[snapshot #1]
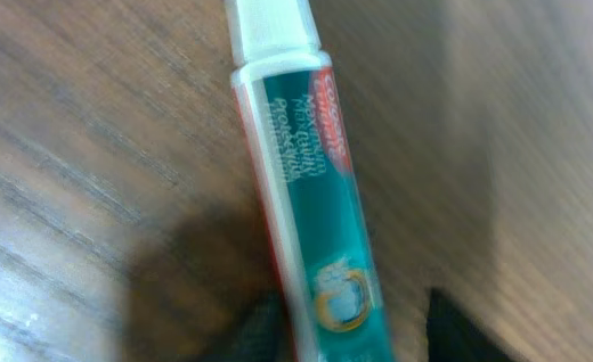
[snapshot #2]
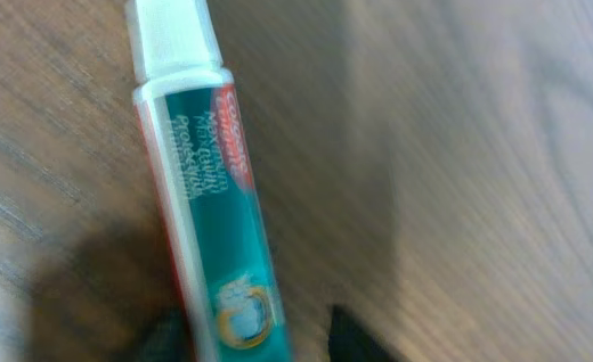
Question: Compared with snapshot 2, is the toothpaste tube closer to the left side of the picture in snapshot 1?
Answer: no

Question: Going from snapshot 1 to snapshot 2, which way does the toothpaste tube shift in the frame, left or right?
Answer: left

